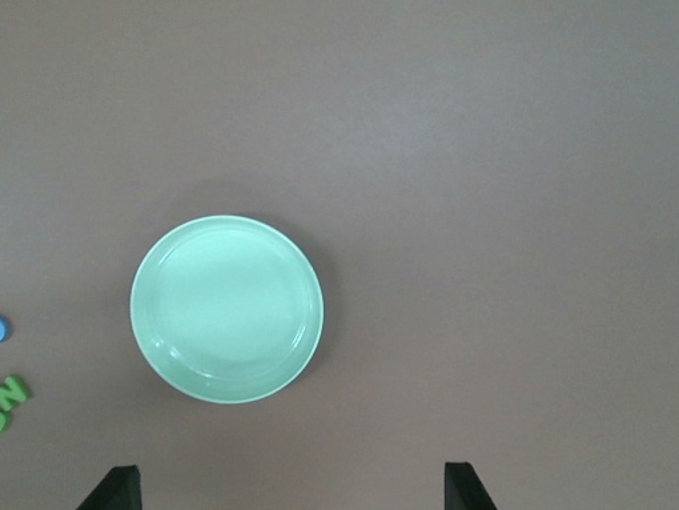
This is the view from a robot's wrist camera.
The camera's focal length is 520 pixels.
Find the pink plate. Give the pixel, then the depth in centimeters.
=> No pink plate in this image
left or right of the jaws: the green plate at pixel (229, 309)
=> left
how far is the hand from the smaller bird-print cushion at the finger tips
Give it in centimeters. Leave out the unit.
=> No smaller bird-print cushion in this image
